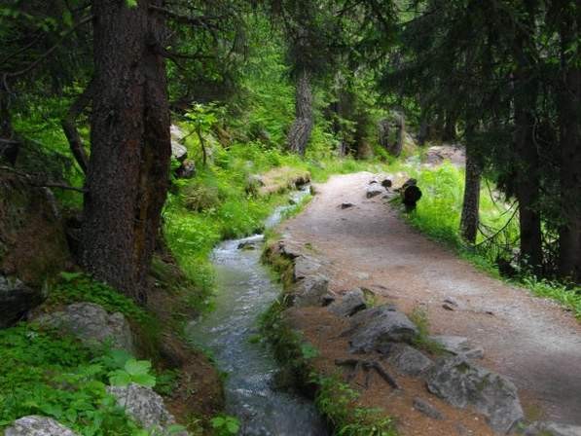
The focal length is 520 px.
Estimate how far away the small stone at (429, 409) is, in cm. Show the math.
Opposite edges: (412, 400), (442, 418)
Physical span ≈ 34.4 cm
Span in the image = √((442 - 412)² + (418 - 400)²) = 35 px
Depth = focal length · physical span / span in the image = 520 · 34.4 / 35 = 511.1 cm
